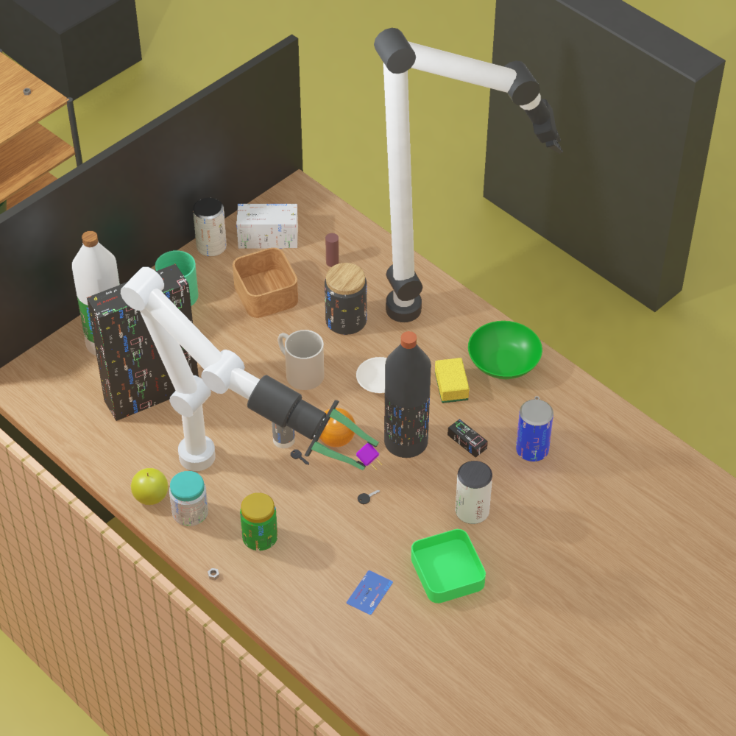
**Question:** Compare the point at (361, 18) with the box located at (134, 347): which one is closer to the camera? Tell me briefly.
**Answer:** That would be the box located at (134, 347).

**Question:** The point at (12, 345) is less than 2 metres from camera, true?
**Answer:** no

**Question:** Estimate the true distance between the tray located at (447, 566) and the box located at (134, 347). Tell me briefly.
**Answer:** I get 0.74 metres.

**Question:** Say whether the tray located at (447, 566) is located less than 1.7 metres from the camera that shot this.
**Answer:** no

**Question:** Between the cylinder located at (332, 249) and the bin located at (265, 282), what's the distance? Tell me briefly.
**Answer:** About 0.16 metres apart.

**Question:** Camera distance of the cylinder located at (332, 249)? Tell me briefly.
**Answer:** It's about 3.94 metres away.

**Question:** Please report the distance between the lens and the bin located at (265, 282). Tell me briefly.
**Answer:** Looks like 3.95 metres.

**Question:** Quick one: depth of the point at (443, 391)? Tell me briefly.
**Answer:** Roughly 3.71 metres from the viewpoint.

